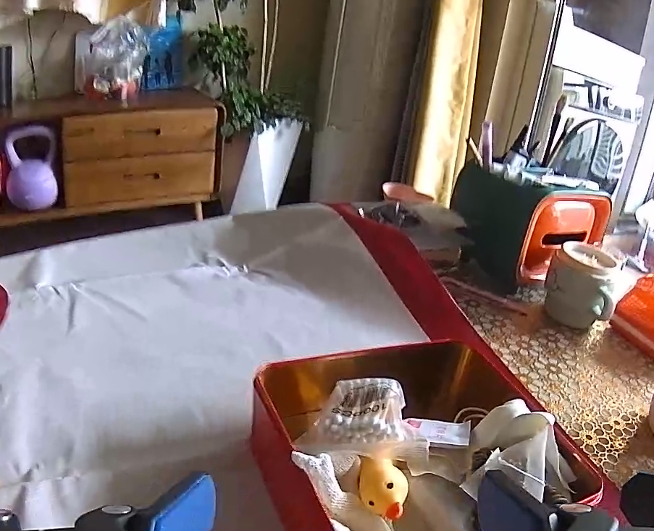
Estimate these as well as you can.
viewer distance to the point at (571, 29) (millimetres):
1637
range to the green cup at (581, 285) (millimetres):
561
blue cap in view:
NO
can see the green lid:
NO
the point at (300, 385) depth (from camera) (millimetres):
373
